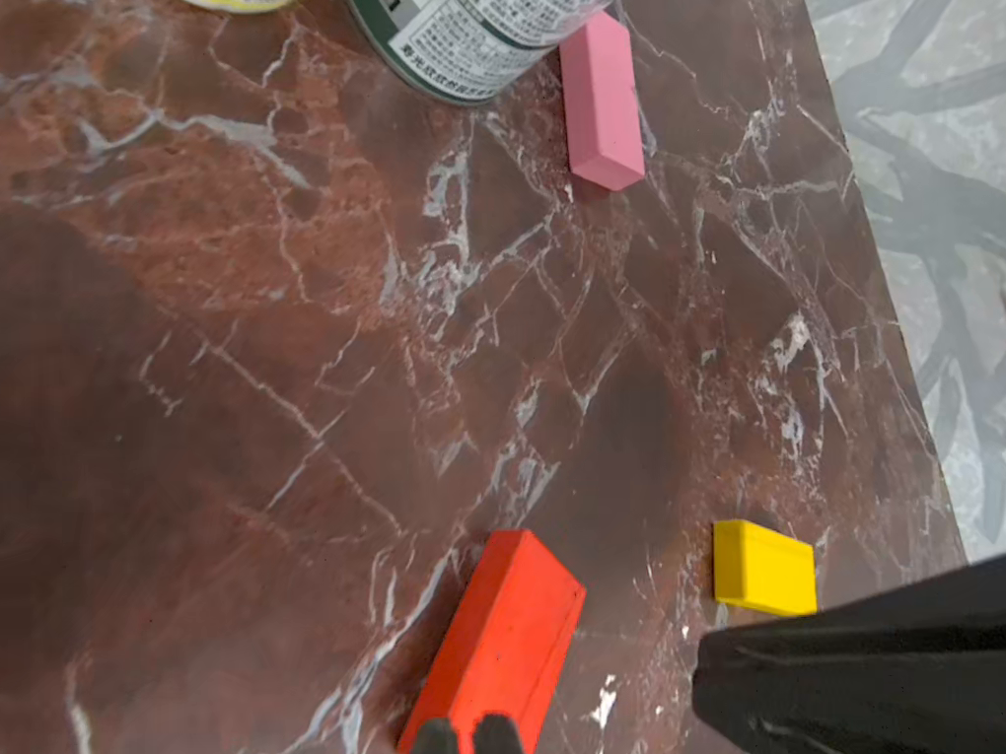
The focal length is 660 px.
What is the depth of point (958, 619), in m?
0.148
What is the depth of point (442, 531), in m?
0.181
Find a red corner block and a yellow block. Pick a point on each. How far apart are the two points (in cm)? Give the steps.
Red corner block: at (515, 622), depth ≈ 17.2 cm
Yellow block: at (764, 565), depth ≈ 26.4 cm
Offset in the image plane ≈ 10.7 cm
Depth offset = 26.4 - 17.2 = 9.2 cm
Distance = √(offset in the image plane² + depth offset²) = √(10.7² + 9.2²) = 14.1 cm
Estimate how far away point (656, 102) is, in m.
0.306
